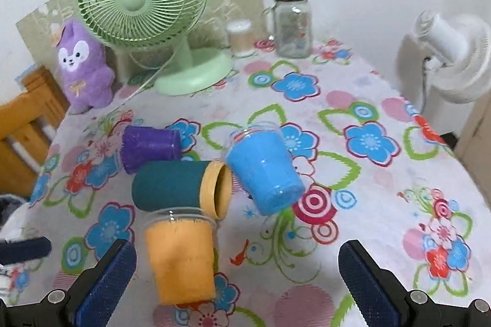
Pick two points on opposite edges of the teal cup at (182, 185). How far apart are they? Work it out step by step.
Actual size ≈ 11.7 cm
Endpoints: (133, 180), (231, 191)
Size in pixels = √((231 - 133)² + (191 - 180)²) = 99 px
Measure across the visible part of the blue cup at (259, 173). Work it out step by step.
Actual size ≈ 6.1 cm
Endpoints: (241, 184), (291, 155)
Size in pixels = √((291 - 241)² + (184 - 155)²) = 58 px
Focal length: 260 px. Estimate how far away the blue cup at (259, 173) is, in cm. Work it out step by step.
Depth = focal length × actual size / size in pixels = 260 × 6.1 / 58 = 27.3 cm
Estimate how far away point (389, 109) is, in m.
0.357
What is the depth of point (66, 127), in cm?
51.0
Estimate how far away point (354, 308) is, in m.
0.200
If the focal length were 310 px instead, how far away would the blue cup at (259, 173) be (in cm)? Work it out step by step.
Depth = focal length × actual size / size in pixels = 310 × 6.1 / 58 = 32.6 cm
